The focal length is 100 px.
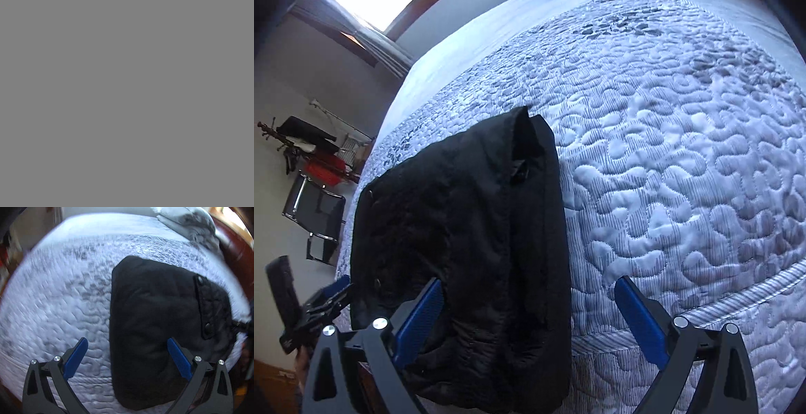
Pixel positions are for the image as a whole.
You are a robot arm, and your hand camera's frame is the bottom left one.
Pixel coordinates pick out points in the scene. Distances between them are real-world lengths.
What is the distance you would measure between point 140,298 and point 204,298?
0.13 m

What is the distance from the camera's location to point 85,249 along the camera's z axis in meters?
0.32

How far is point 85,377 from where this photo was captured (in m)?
0.14

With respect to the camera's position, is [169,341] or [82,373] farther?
[82,373]

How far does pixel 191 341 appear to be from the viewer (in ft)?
0.40

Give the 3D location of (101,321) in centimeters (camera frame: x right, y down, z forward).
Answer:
(-5.3, 2.1, 19.8)

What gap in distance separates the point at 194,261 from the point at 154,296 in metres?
0.62

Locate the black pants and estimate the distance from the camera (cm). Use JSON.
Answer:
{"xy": [151, 318], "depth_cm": 12.5}

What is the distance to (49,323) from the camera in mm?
171

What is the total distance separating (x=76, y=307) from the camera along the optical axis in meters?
0.20

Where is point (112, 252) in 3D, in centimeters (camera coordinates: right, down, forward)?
(-5.8, -23.1, 33.1)

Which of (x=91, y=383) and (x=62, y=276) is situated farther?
(x=62, y=276)

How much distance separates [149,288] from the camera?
140 millimetres

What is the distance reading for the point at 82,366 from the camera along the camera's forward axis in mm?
153

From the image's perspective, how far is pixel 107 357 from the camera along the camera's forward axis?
6.71 inches

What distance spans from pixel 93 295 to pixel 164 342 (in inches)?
7.37

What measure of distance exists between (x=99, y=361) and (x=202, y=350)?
18.9 centimetres

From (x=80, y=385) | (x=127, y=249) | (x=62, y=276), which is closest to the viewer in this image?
(x=80, y=385)
